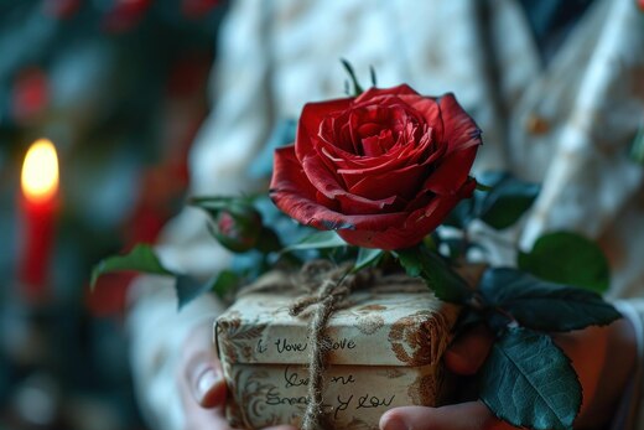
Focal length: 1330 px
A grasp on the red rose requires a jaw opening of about 8.3 centimeters.
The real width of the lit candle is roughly 2.0 centimeters.
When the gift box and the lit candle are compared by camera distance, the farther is the lit candle.
